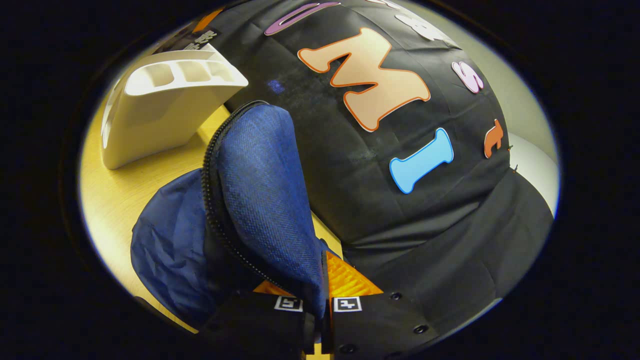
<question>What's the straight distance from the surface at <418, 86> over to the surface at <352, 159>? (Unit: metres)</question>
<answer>0.358 m</answer>
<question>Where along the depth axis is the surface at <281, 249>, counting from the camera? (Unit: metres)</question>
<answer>0.077 m</answer>
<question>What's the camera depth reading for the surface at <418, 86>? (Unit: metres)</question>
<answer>0.335 m</answer>
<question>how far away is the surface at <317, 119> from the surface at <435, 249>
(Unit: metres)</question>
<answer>0.827 m</answer>
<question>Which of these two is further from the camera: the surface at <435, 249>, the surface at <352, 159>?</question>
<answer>The surface at <435, 249></answer>
